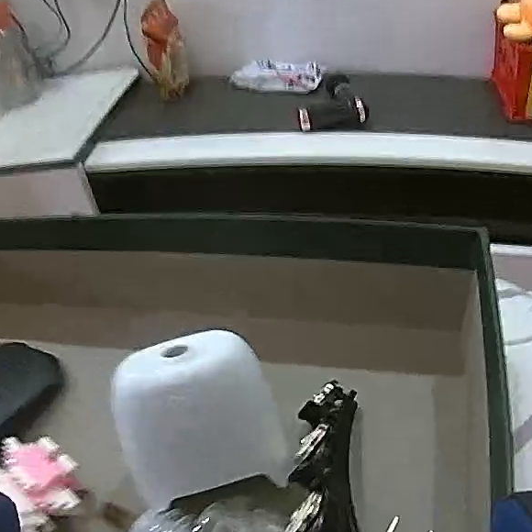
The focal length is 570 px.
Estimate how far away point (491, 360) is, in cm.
16.9
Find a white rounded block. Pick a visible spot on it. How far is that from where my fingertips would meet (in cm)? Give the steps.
Where the fingertips would meet: at (256, 493), depth ~ 12.9 cm
White rounded block: at (193, 405), depth ~ 16.8 cm
Forward = object depth - fingertip depth = 16.8 - 12.9 = 3.9 cm
Right of the fingertips ~ -1.8 cm
Down from the fingertips ~ -1.6 cm
Straight-line distance = sqrt(forward**2 + right**2 + down**2) = sqrt(3.9**2 + (-1.8)**2 + (-1.6)**2) = 4.6 cm
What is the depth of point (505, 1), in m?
0.945
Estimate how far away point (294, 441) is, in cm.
21.1
